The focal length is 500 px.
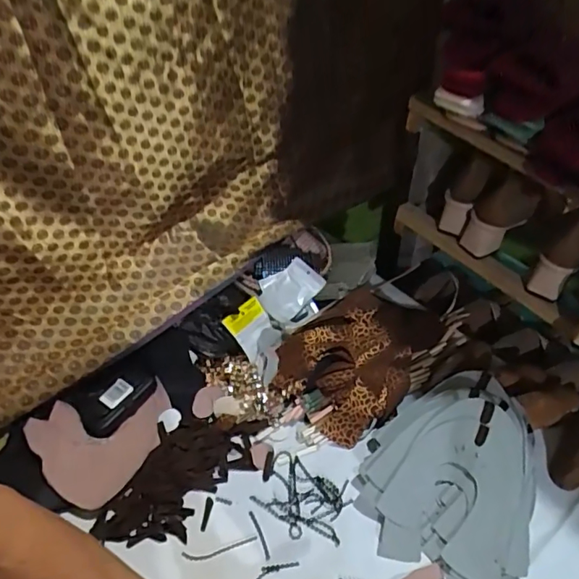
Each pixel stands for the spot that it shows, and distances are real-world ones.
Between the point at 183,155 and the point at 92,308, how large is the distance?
0.934ft

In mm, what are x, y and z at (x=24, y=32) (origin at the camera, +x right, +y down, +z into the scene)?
(-279, -270, 532)

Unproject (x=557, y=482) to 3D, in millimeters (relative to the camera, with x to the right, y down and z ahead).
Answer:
(347, 250, 653)

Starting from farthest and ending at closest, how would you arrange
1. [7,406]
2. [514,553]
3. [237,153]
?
[237,153] > [7,406] > [514,553]

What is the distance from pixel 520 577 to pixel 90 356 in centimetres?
61.8

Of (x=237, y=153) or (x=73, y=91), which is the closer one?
(x=73, y=91)

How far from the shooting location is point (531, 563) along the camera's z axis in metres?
0.60

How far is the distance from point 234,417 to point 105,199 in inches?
14.21

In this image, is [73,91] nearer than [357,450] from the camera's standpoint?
Yes

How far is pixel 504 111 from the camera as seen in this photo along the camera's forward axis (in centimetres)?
59.0

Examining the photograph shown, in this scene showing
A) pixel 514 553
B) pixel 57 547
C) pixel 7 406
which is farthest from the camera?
pixel 7 406

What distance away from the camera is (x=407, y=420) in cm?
68.5

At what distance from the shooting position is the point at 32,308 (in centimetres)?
74.9

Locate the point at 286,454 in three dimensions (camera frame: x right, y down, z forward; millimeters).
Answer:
(-4, 229, 700)

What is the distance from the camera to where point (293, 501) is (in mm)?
654

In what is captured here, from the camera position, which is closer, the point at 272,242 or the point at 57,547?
the point at 57,547

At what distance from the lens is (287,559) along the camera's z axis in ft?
1.98

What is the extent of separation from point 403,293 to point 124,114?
21.48 inches

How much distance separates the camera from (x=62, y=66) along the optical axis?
56.7 cm

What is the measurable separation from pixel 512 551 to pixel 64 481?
54.0 centimetres

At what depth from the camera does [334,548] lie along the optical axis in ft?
2.02

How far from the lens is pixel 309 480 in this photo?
0.67 m

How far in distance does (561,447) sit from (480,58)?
511mm
